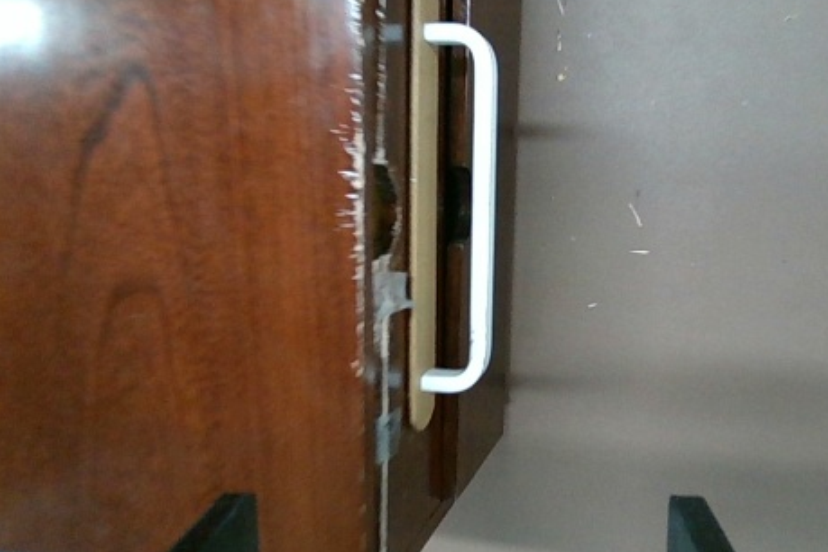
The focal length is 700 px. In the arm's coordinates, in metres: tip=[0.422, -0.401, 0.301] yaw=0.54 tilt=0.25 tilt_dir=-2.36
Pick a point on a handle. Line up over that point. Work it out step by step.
Handle: at (437, 33)
Going straight down, the gripper lands at: (605, 273)
Offset right in the picture ≈ -0.057 m
Offset up in the picture ≈ 0.133 m
Picture right, in the arm's axes = (cos(yaw), sin(yaw)) = (cos(0.54), sin(0.54)) = (0.858, 0.514)
Picture up, in the arm's axes = (-sin(yaw), cos(yaw)) = (-0.514, 0.858)
Move = offset right × picture right + offset up × picture up = -0.057 × (0.858, 0.514) + 0.133 × (-0.514, 0.858) = (-0.117, 0.085) m
Goal = tip + move = (0.422, -0.401) + (-0.117, 0.085) = (0.305, -0.316) m
Length of the move = √((-0.117)² + 0.085²) = 0.145 m
Lined up before the move (within 0.02 m)? 0.145 ≥ 0.02, so no
